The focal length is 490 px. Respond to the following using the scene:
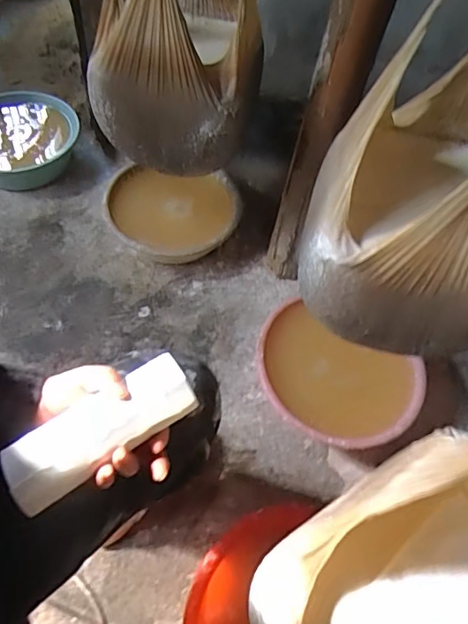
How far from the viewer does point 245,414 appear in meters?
1.169

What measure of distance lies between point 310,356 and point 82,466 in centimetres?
75.4

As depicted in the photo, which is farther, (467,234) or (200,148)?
(200,148)

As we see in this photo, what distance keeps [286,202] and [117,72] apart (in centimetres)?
51.8

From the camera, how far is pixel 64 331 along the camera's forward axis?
1.262 meters

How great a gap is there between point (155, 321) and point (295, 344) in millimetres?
364

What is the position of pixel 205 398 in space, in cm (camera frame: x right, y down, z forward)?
(-3.5, 10.0, 61.4)

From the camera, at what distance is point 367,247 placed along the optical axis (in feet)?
2.023

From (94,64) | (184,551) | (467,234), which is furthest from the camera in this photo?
(184,551)

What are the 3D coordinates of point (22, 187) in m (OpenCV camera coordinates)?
(-0.640, -0.377, 1.447)

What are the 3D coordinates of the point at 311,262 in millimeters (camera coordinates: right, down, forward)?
(106, -71, 678)

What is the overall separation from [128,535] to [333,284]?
0.678 m

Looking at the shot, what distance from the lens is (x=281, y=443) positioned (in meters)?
1.148

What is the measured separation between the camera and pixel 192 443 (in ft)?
2.003

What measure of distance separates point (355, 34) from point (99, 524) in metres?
0.812

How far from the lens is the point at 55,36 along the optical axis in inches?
74.91

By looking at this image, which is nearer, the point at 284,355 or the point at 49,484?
the point at 49,484

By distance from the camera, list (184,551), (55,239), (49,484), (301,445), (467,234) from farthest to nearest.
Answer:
(55,239) > (301,445) > (184,551) > (467,234) > (49,484)

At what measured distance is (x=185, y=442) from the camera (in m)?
0.598

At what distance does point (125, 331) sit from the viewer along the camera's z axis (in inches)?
49.78

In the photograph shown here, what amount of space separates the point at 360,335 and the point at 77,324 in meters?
0.794

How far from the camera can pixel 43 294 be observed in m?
1.258

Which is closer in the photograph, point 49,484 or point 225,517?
point 49,484
